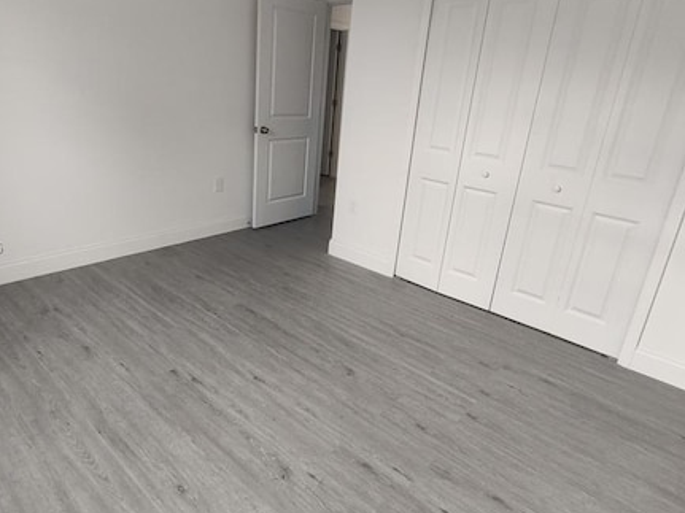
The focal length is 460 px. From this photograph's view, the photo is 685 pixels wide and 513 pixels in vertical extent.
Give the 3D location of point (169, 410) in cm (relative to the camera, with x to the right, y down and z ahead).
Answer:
(-71, 63, 185)

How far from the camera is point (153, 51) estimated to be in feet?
10.1

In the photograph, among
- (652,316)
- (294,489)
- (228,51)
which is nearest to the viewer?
(294,489)

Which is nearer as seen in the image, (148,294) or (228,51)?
(148,294)

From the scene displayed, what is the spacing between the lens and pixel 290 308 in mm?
2799

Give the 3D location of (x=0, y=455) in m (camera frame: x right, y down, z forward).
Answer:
(-1.20, 0.70, 1.53)

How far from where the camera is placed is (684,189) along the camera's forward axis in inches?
89.3

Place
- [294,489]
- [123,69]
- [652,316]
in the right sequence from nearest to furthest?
[294,489] → [652,316] → [123,69]

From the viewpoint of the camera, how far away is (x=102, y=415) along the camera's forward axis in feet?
5.83

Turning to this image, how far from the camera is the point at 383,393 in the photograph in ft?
6.97

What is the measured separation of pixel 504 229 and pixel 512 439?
1322mm

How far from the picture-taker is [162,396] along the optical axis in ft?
6.33

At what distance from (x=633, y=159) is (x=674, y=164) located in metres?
0.16

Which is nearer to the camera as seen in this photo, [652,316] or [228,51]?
[652,316]

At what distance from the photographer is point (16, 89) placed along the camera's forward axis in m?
2.49

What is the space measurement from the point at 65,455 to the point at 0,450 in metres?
0.23

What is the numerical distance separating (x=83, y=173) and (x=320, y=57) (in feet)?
7.52

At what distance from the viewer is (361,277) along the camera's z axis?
3.39 metres

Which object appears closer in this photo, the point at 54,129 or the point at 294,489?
the point at 294,489

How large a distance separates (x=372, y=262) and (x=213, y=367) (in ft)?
5.49

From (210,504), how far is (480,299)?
2111 millimetres

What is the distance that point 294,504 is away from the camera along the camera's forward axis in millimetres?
1519

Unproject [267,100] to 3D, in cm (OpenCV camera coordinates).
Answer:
(-64, -132, 385)
